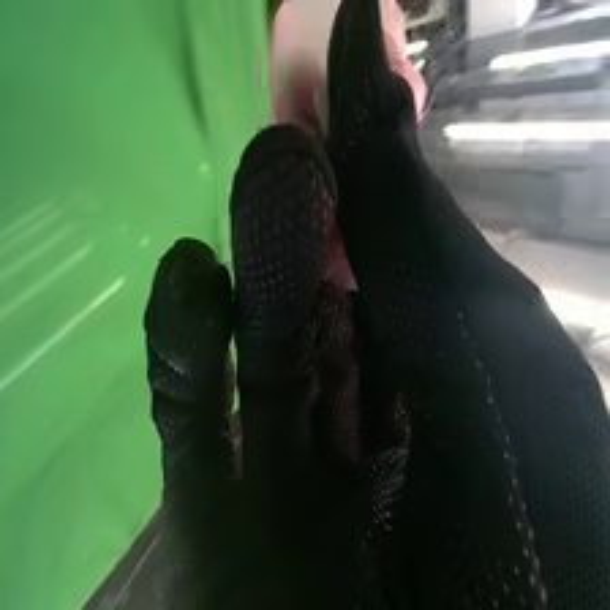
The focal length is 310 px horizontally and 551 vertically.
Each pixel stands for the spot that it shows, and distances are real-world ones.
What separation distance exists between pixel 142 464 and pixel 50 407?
14.41 inches

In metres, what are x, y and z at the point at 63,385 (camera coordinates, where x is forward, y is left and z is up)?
(1.036, 0.829, -0.158)

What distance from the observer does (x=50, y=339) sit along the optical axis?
98.8 cm

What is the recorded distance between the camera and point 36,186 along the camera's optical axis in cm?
90.1

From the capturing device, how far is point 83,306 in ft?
3.38

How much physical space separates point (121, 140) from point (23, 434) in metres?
0.62

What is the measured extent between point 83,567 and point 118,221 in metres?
0.77

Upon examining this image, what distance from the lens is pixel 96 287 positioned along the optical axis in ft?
3.43

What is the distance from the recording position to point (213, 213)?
4.121ft

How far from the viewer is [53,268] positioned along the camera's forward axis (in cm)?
96.1

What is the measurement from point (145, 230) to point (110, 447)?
1.667ft

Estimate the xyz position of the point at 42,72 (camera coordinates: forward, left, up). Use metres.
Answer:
(0.857, 0.746, 0.365)

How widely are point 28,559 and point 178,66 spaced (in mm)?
1089

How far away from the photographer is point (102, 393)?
111.4 cm

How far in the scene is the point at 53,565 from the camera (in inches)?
43.50

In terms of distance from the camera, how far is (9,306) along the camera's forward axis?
0.91 meters

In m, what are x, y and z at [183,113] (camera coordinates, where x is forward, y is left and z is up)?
(1.124, 0.456, 0.392)

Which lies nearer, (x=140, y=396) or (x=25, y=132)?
(x=25, y=132)

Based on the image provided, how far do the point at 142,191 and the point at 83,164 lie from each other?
0.18m
